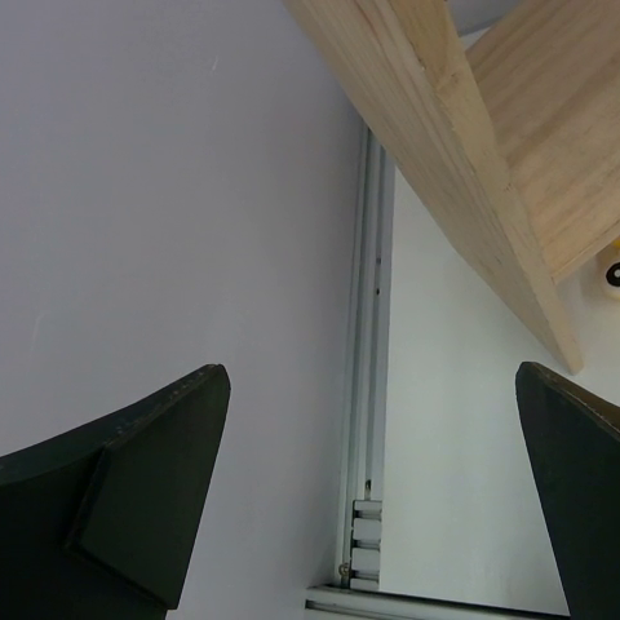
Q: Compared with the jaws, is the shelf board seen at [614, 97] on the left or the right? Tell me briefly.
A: Right, I think.
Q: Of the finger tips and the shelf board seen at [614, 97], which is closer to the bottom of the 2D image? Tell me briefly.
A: The finger tips are nearer the bottom of the 2D image than the shelf board seen at [614, 97].
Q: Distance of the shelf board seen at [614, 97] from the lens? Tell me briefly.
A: Depth: 0.329 m.
